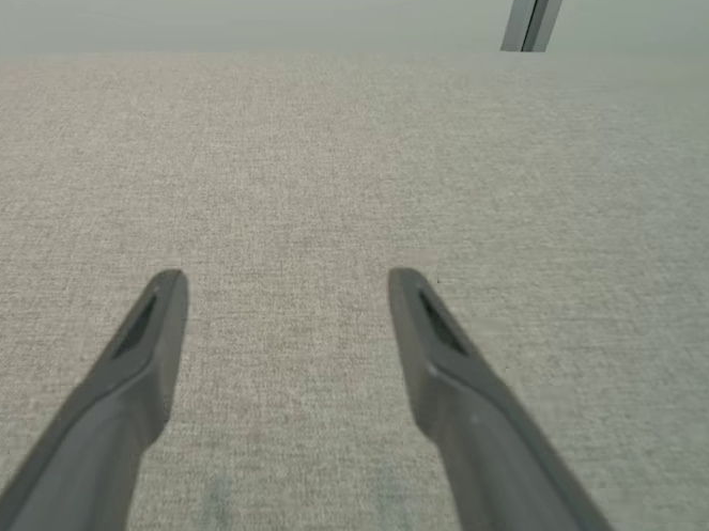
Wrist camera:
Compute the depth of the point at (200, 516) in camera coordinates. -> 0.14 metres
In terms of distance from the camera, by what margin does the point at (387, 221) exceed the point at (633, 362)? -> 0.04 metres
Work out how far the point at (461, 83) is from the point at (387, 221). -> 0.17 metres
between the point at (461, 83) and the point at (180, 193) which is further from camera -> the point at (461, 83)
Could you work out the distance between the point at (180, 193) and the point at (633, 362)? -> 0.19 metres
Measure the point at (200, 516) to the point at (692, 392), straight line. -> 0.16 metres
